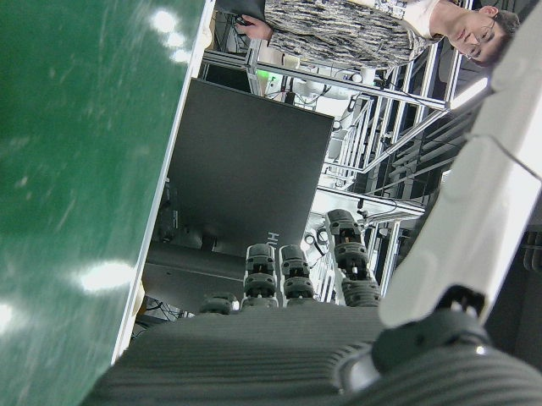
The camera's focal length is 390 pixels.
Q: how far away is pixel [94, 342] from the camera in this shot
(in m) Reply in plain English.
A: Maybe 0.237 m.
Q: what is distance of pixel [128, 102] to the camera
(in m) Reply in plain English.
A: Its depth is about 0.199 m.
Q: Next: pixel [26, 324] or pixel [385, 61], which is closer to the camera? Reply in plain English.
A: Going with pixel [26, 324].
